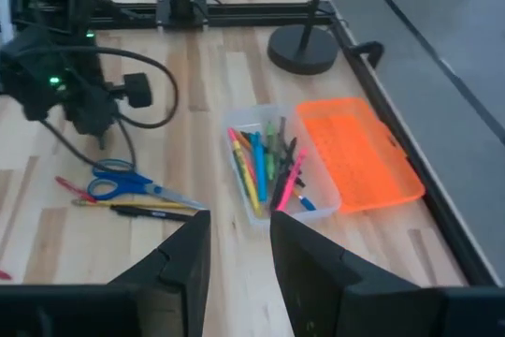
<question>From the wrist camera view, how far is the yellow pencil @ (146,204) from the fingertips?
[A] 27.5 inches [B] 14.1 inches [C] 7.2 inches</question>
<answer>B</answer>
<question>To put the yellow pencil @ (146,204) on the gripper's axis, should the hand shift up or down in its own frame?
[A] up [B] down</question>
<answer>B</answer>
